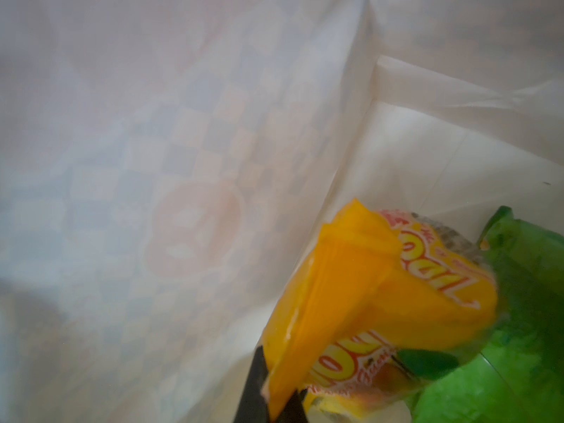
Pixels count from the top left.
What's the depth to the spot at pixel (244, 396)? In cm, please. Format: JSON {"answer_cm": 6.5}
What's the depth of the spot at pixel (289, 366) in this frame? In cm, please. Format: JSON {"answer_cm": 6.8}
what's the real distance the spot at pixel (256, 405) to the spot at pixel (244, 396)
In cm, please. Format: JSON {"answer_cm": 0.5}
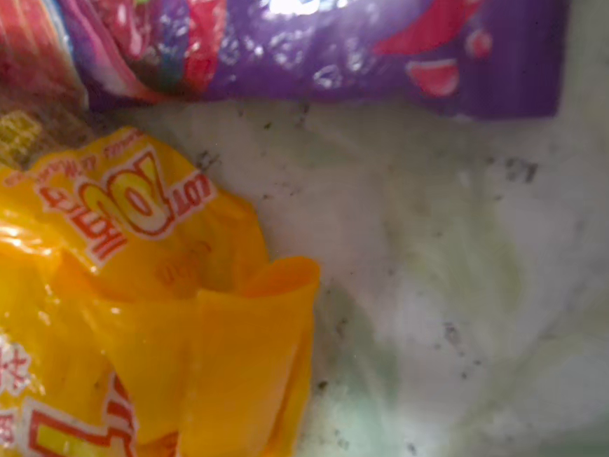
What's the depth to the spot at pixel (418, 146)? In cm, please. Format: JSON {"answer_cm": 10.3}
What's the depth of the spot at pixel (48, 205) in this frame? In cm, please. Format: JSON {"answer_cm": 7.9}
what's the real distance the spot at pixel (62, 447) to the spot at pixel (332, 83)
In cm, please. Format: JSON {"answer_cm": 8.0}
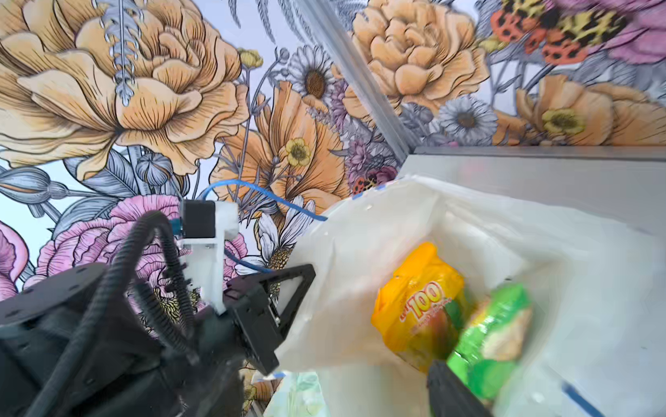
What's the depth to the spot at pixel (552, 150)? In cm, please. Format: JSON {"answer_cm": 51.1}
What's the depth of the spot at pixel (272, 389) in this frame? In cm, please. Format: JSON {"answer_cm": 63.2}
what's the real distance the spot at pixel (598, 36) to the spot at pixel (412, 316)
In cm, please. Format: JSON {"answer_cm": 41.2}
